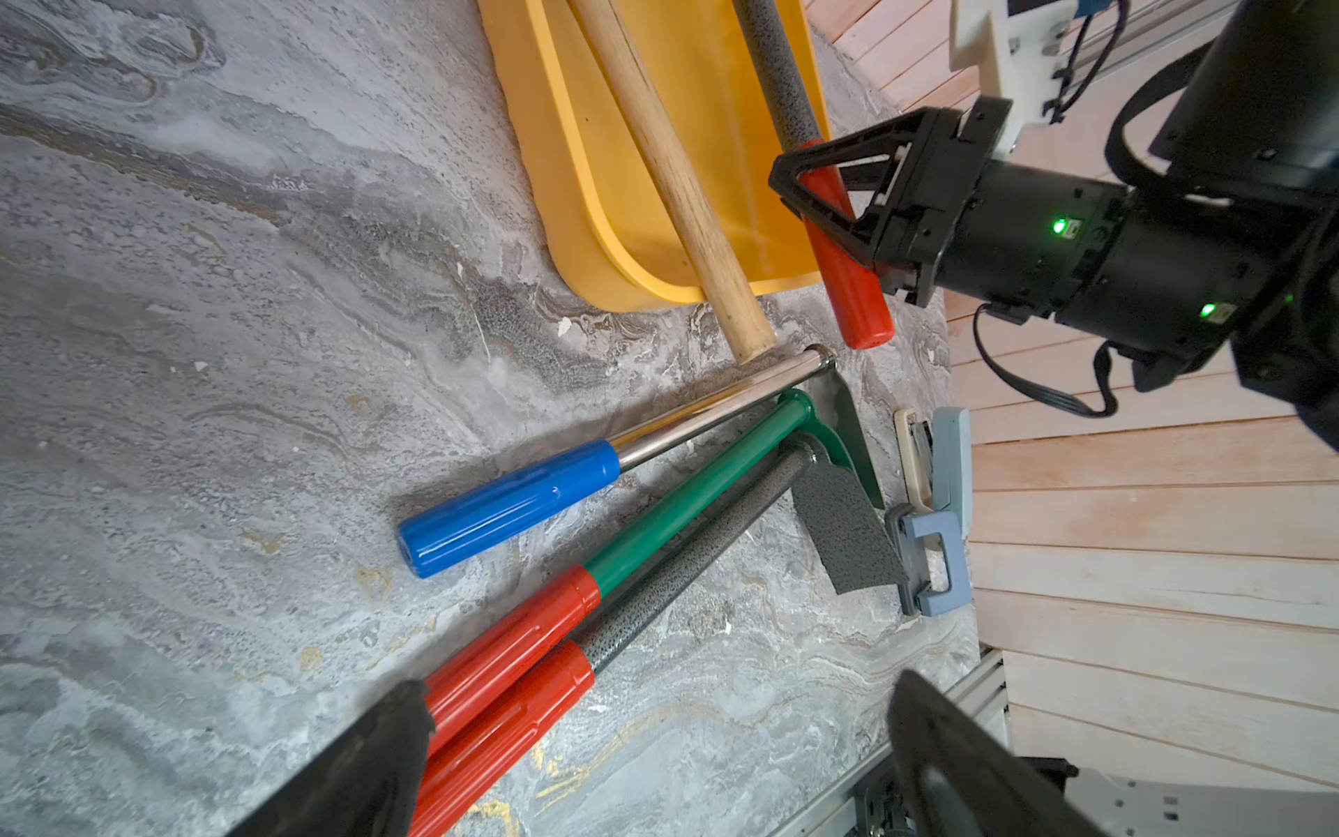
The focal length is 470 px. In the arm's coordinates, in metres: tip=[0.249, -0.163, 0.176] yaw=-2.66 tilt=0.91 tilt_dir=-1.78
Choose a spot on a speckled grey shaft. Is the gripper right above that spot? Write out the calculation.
Speckled grey shaft: pixel (616, 626)
Where the gripper would land: (437, 597)
Gap right in the image ≈ 0.085 m
Gap up in the image ≈ -0.019 m
Image right, in the arm's axes = (cos(yaw), sin(yaw)) = (cos(-2.66), sin(-2.66)) = (-0.886, -0.463)
Image up, in the arm's axes = (-sin(yaw), cos(yaw)) = (0.463, -0.886)
Move = gap right * image right + gap up * image up = 0.085 * (-0.886, -0.463) + (-0.019) * (0.463, -0.886) = (-0.084, -0.023) m
Target = tip + move = (0.249, -0.163) + (-0.084, -0.023) = (0.165, -0.186) m
Length of the move = sqrt((-0.084)^2 + (-0.023)^2) = 0.087 m
Lined up (within 0.02 m)? 0.087 >= 0.02, so no
